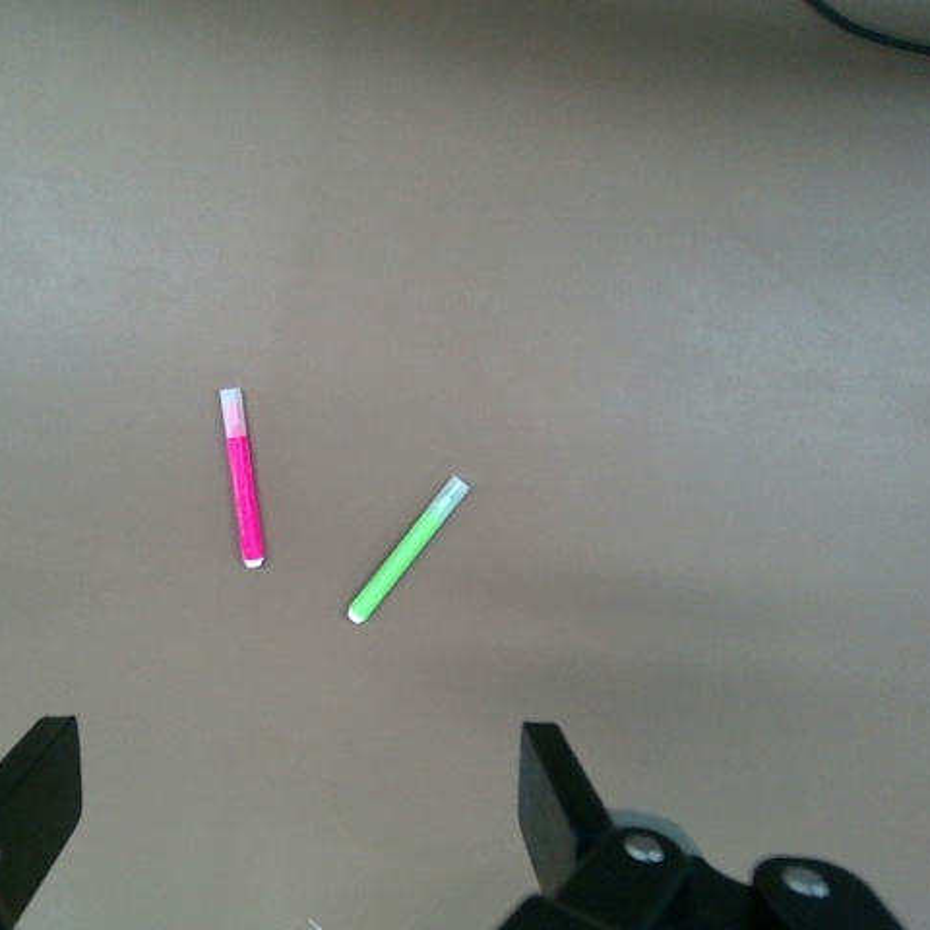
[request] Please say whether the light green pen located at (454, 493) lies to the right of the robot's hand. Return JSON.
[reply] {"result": true}
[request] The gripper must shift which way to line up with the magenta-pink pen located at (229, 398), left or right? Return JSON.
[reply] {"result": "left"}
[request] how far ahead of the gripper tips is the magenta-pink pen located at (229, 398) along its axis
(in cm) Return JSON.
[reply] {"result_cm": 39.5}
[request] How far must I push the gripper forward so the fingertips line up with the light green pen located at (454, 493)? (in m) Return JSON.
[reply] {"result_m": 0.389}
